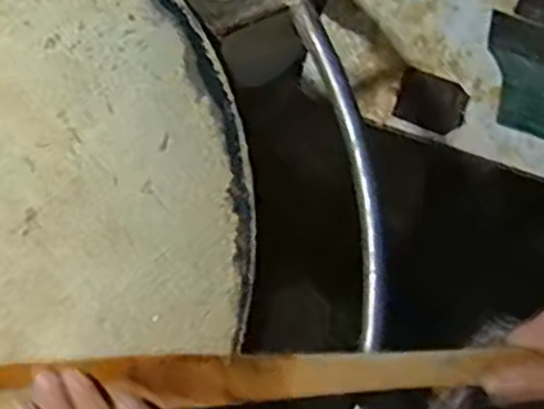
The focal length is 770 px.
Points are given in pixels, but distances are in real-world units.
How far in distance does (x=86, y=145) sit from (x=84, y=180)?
26mm

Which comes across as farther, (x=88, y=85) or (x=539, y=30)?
(x=539, y=30)

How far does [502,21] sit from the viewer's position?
2.661 ft

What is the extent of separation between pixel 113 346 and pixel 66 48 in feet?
0.736

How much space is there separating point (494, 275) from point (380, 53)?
2.152 ft

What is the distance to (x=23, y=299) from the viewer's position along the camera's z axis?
1.772 ft

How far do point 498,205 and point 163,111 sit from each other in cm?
83.4

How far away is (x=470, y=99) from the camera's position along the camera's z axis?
0.781 m

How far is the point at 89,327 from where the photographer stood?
1.764 ft

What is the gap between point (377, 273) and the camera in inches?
22.56

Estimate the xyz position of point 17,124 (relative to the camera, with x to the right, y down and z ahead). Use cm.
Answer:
(-18.5, -5.9, 56.7)

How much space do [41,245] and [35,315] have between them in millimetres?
48

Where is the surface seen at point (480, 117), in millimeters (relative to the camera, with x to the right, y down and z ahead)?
(215, -90, 779)

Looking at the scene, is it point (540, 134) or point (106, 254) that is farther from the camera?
point (540, 134)

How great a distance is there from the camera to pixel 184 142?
0.568 meters

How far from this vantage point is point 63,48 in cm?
58.3

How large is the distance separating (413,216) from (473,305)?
18.6 centimetres

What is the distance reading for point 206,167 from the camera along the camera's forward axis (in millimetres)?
562

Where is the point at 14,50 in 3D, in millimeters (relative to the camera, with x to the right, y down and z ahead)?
(-192, -116, 578)

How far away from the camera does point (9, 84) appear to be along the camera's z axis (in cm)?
57.4

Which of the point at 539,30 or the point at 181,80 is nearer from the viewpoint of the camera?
the point at 181,80
